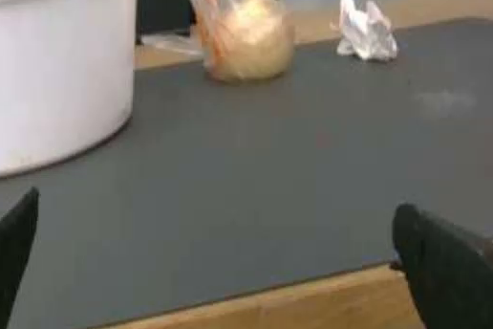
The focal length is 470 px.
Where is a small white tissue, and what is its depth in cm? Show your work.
Pixel: (368, 38)
Endpoints: (338, 24), (391, 28)
Span in the image = √((391 - 338)² + (28 - 24)²) = 53 px
True span ≈ 5.2 cm
Depth = focal length × true span / span in the image = 470 × 5.2 / 53 = 46.1 cm
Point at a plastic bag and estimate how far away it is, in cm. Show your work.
Pixel: (244, 24)
Endpoints: (198, 24), (283, 6)
Span in the image = √((283 - 198)² + (24 - 6)²) = 87 px
True span ≈ 8.1 cm
Depth = focal length × true span / span in the image = 470 × 8.1 / 87 = 43.8 cm
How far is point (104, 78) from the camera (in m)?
0.330
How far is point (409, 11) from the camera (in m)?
0.680
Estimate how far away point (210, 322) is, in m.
0.191
